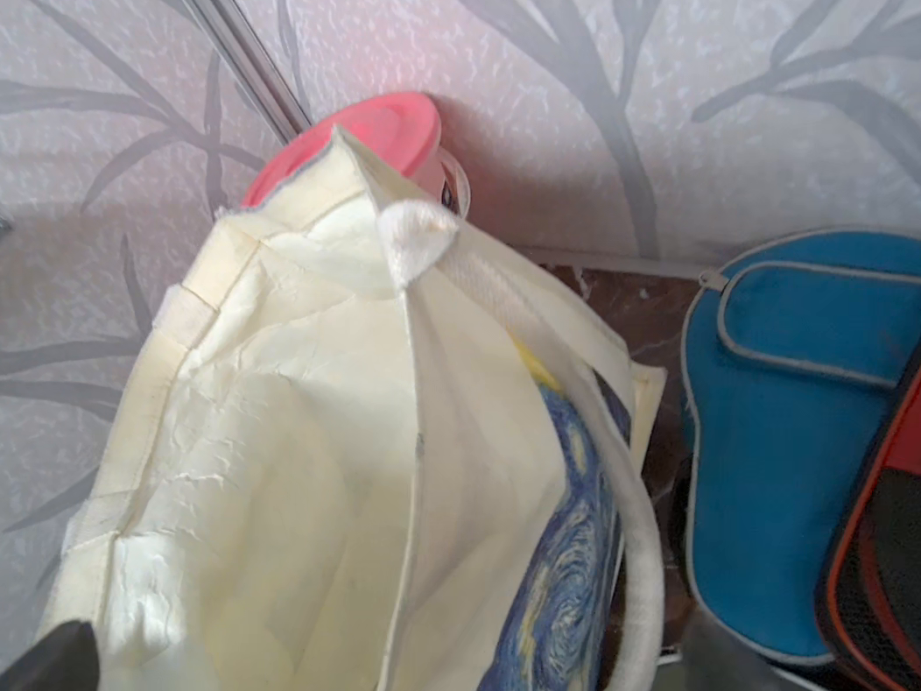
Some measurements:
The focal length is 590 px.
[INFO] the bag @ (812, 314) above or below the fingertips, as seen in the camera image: Above.
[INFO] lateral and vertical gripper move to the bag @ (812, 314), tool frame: Right by 28 cm and down by 9 cm.
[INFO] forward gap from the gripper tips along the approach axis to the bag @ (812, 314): 28 cm.
